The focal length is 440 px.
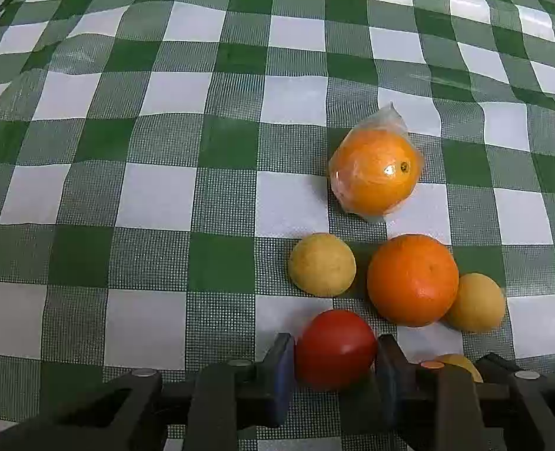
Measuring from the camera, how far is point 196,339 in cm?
16.7

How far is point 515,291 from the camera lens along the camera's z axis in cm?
19.1

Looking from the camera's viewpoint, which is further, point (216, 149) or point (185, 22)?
point (185, 22)

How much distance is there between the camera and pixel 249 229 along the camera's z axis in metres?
0.189

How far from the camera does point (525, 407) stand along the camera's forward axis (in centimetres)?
7.2

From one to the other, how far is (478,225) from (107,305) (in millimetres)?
177

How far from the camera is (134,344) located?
16.3 centimetres

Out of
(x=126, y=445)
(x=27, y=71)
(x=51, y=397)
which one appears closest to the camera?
(x=126, y=445)

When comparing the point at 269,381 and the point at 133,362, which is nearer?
the point at 269,381

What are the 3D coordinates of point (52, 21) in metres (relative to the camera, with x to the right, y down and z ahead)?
(-0.151, -0.132, 0.236)

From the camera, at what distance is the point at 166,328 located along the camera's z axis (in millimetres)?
167

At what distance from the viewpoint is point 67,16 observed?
23.7cm

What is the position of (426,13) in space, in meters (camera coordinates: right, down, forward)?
(0.098, -0.147, 0.263)

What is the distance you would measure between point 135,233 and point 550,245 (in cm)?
20.6

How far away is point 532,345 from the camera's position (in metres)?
0.180

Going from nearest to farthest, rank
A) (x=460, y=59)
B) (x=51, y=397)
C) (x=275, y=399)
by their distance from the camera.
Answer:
(x=275, y=399), (x=51, y=397), (x=460, y=59)

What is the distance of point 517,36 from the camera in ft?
0.873

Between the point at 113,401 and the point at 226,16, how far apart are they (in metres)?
0.227

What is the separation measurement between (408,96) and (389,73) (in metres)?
0.019

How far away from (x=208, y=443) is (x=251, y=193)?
0.452ft

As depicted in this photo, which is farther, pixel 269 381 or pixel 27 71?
pixel 27 71

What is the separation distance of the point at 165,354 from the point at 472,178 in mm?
171

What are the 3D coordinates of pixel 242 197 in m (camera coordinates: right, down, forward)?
(-0.016, -0.012, 0.195)
